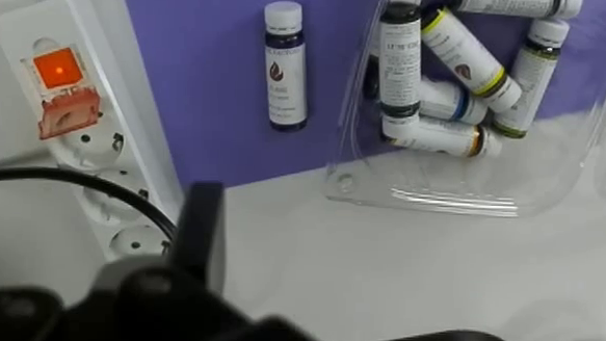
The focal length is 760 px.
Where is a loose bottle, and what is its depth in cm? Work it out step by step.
Location: (288, 64)
Edges: (282, 1), (288, 128)
Apparent size = √((288 - 282)² + (128 - 1)²) = 127 px
Real size ≈ 7.8 cm
Depth = focal length × real size / apparent size = 760 × 7.8 / 127 = 46.7 cm
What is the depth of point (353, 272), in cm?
56.0
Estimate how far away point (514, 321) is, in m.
0.603
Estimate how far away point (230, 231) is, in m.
0.529
